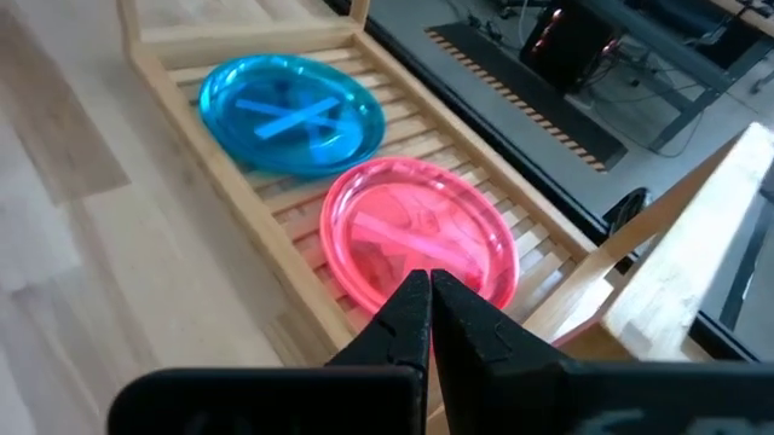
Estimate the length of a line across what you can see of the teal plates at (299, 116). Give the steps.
Physical size ≈ 15.9 cm
Endpoints: (198, 100), (384, 131)
Size in the image = √((384 − 198)² + (131 − 100)²) = 189 px
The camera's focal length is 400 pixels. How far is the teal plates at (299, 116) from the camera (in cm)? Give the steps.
Depth = focal length × physical size ÷ size in the image = 400 × 15.9 ÷ 189 = 33.7 cm
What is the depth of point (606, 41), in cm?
247.4
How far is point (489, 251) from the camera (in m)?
0.322
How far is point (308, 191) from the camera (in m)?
0.316
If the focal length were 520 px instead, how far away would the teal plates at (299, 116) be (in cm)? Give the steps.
Depth = focal length × physical size ÷ size in the image = 520 × 15.9 ÷ 189 = 43.7 cm
